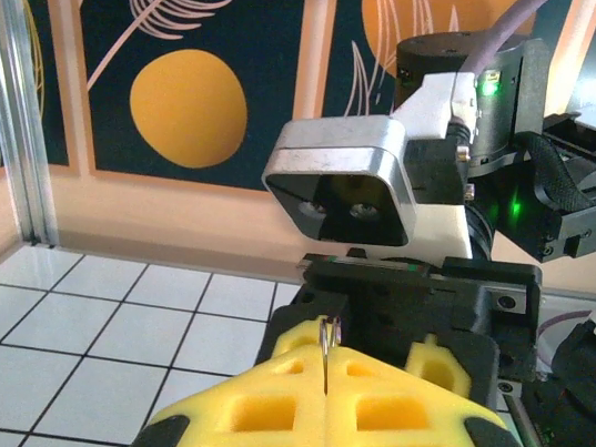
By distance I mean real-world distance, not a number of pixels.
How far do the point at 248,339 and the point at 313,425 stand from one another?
52.4 centimetres

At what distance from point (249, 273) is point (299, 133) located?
598 millimetres

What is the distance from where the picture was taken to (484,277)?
0.160 meters

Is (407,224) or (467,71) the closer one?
(407,224)

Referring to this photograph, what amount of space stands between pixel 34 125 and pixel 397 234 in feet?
2.323

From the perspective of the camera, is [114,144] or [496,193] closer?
[496,193]

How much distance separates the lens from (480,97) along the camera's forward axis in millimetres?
183

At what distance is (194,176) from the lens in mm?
711

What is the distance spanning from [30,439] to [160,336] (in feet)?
0.549

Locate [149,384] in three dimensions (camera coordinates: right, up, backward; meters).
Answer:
(-0.164, -0.177, -0.495)

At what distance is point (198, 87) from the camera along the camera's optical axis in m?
0.644

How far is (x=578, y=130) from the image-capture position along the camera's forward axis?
0.856ft

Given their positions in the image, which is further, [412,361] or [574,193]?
[574,193]

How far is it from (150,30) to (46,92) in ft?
0.634

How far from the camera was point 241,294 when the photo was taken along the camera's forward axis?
2.136 feet

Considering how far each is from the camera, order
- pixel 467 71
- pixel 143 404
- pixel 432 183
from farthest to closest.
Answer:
pixel 143 404 → pixel 467 71 → pixel 432 183

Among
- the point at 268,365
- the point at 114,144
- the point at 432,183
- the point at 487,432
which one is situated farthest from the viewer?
the point at 114,144

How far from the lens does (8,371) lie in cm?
49.1

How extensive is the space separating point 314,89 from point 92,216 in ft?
1.424

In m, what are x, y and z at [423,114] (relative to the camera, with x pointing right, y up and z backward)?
(0.040, 0.034, -0.136)

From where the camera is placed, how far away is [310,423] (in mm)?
64

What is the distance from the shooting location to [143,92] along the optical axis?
65.4 centimetres

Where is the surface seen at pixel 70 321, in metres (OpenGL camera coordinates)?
(-0.286, -0.123, -0.565)
